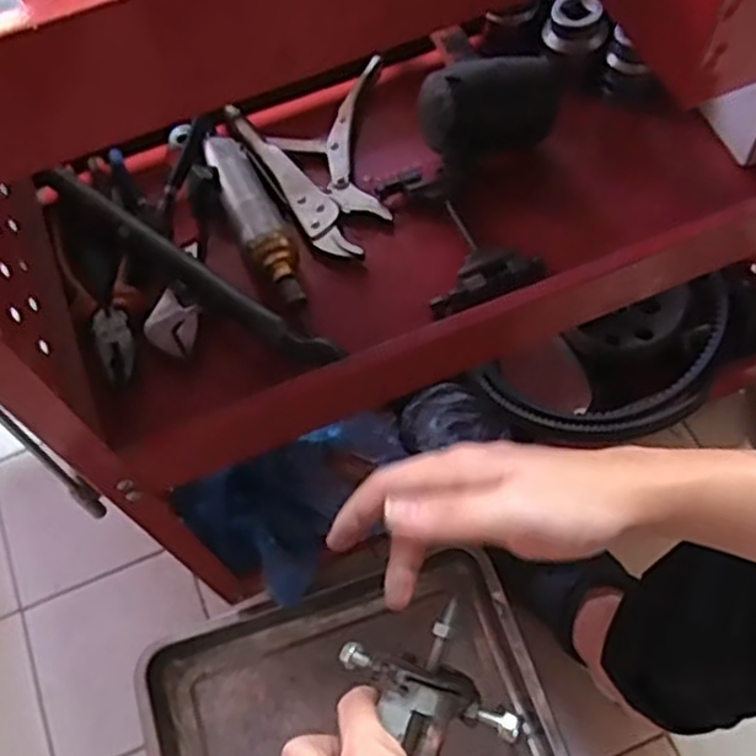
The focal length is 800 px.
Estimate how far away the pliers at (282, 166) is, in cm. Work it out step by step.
Edge pixels: (363, 69), (362, 261)
Actual size across the line of sight ≈ 16.3 cm
Size in pixels = √((363 - 362)² + (261 - 69)²) = 192 px
Depth = focal length · actual size / size in pixels = 800 · 16.3 / 192 = 67.9 cm
